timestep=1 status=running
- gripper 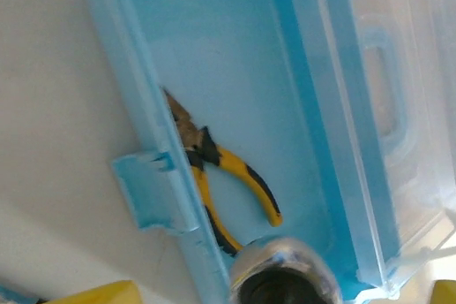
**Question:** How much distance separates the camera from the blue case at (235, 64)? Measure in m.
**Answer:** 0.260 metres.

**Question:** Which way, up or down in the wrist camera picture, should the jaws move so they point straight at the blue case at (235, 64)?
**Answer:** Up.

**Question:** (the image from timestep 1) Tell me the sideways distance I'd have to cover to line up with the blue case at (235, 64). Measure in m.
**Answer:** Left: 0.036 metres.

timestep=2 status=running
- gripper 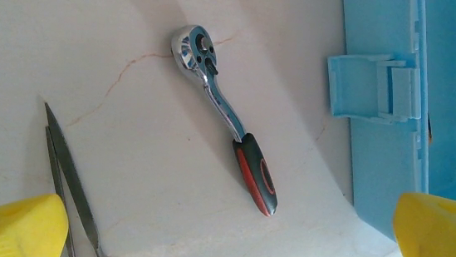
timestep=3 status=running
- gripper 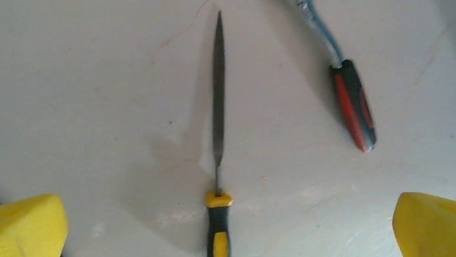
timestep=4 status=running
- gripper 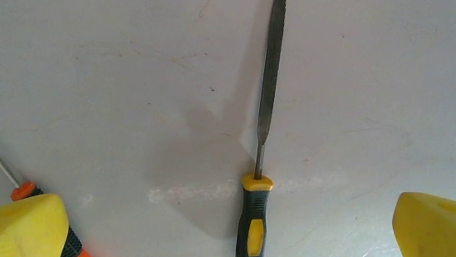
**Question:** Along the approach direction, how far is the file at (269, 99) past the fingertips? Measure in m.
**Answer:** 0.088 metres.

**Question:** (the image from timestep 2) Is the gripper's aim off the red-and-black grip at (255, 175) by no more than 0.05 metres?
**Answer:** No.

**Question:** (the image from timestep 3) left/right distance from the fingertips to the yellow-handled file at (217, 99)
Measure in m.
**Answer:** Left: 0.006 metres.

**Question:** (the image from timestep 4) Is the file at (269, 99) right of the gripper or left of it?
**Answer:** Right.

